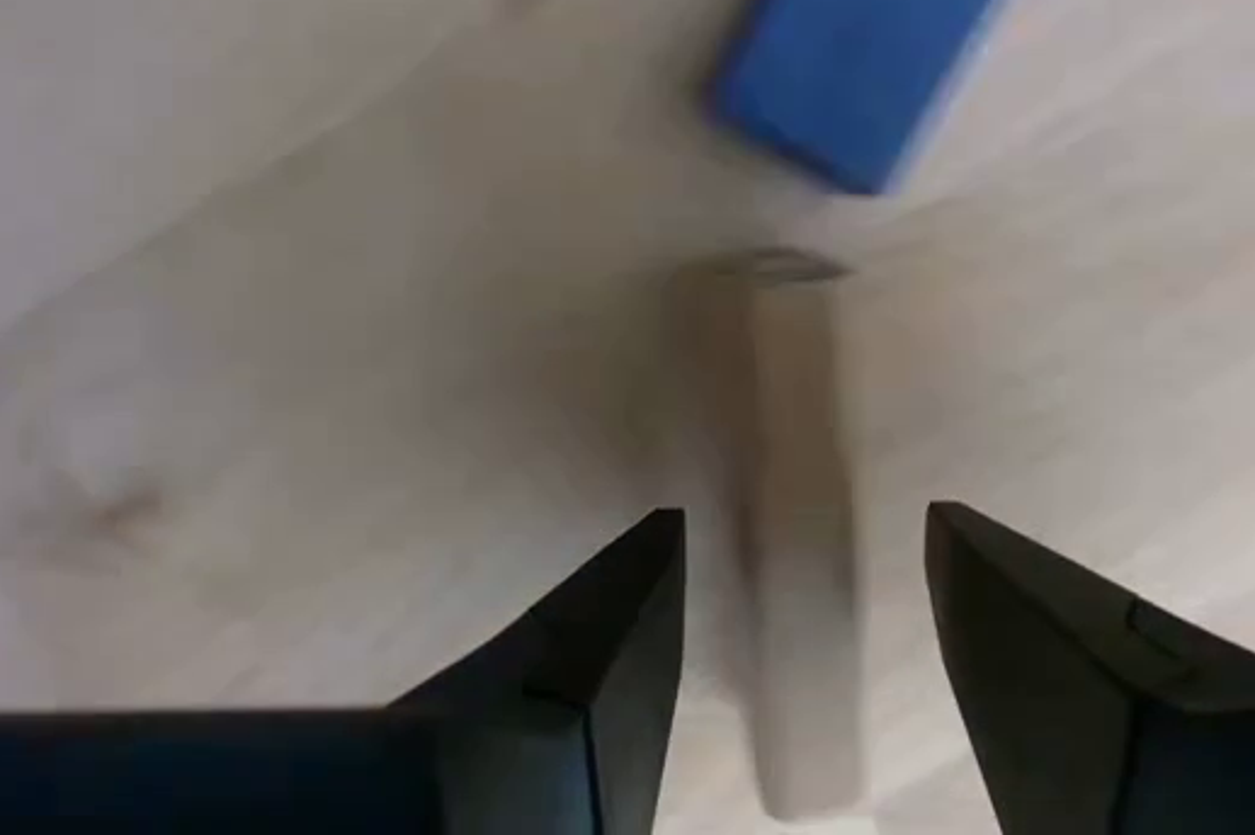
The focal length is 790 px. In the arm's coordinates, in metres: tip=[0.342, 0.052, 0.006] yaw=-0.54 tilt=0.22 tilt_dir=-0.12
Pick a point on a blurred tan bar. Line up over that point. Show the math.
Blurred tan bar: at (794, 496)
Where the gripper would land: (769, 499)
Offset right in the picture ≈ 0.004 m
Offset up in the picture ≈ 0.000 m
Picture right, in the arm's axes = (cos(yaw), sin(yaw)) = (cos(-0.54), sin(-0.54)) = (0.858, -0.514)
Picture up, in the arm's axes = (-sin(yaw), cos(yaw)) = (0.514, 0.858)
Move = offset right × picture right + offset up × picture up = 0.004 × (0.858, -0.514) + 0.000 × (0.514, 0.858) = (0.003, -0.002) m
New position = tip + move = (0.342, 0.052) + (0.003, -0.002) = (0.345, 0.050) m
Distance to move = √(0.003² + (-0.002)²) = 0.004 m
Lined up before moving (within 0.02 m)? 0.004 < 0.02, so yes
